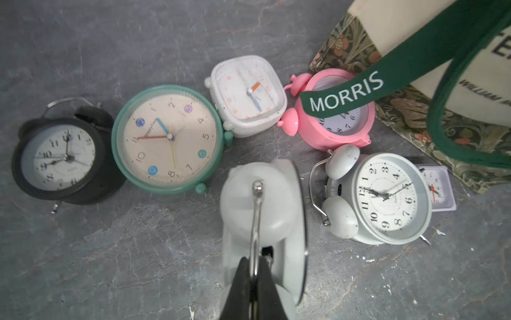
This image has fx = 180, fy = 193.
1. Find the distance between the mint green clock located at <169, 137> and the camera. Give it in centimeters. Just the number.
21.1
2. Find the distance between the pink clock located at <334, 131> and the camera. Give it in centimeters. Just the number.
25.0
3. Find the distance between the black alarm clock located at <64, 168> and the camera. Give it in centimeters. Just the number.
18.8
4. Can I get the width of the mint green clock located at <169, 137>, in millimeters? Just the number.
125
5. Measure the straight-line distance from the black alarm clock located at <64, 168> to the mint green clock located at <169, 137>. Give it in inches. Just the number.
4.2
